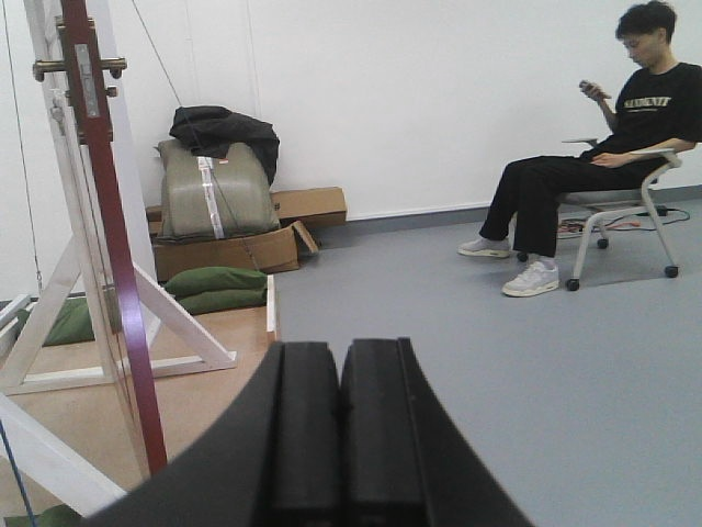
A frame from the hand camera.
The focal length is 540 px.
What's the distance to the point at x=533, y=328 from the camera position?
I'd estimate 214.9 centimetres.
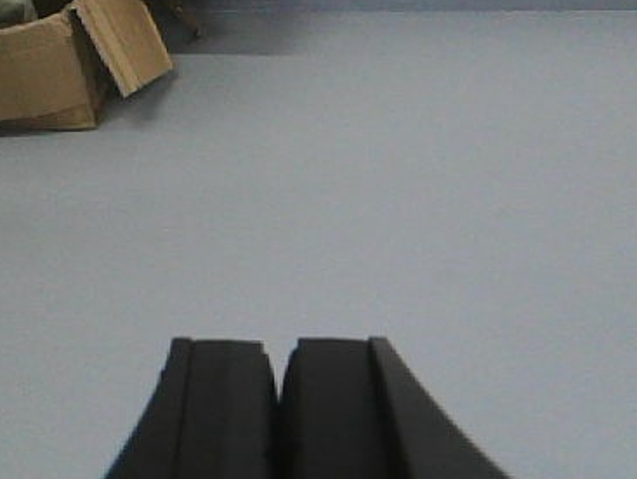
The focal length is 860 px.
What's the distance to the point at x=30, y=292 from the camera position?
I'd estimate 142.2 centimetres.
